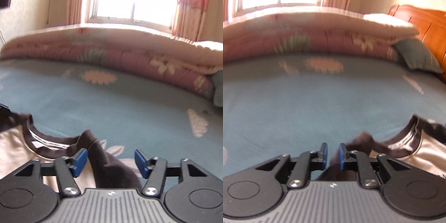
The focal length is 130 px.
What's the distance from my viewpoint to the rolled pink floral quilt at (116, 55)?
About 24.3 inches from the camera.
Which would the camera see as farther away: pixel (174, 130) or pixel (20, 78)?
Pixel (20, 78).
need distance the rolled pink floral quilt at (116, 55) to pixel (174, 130)
Somewhere around 18.3 inches.
So how far away from us is pixel (126, 19) in this picture?
About 71.0 inches.
what is distance of pixel (51, 79) to the camera
Estimated at 19.0 inches.
When you look at this picture and think about how far things are from the camera, which would you say is nearer, pixel (2, 106) or pixel (144, 63)?
Closer: pixel (2, 106)
What distance is pixel (146, 15) from the camera at?
That's 67.9 inches.
If I drew a straight line from pixel (144, 63) to pixel (51, 79), how long would it be?
It comes to 16.1 inches.
